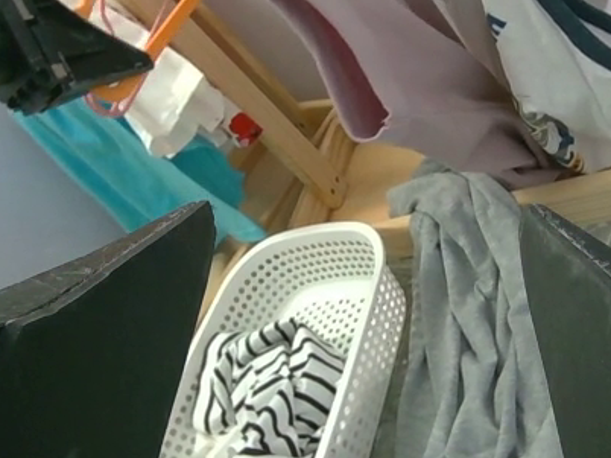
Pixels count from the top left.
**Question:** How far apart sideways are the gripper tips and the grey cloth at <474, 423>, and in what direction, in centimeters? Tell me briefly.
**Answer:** About 7.5 centimeters right.

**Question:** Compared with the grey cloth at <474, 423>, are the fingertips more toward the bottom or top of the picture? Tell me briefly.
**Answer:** The fingertips are closer to the top edge than the grey cloth at <474, 423>.

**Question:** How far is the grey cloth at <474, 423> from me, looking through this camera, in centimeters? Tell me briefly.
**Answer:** Roughly 46.0 centimeters.

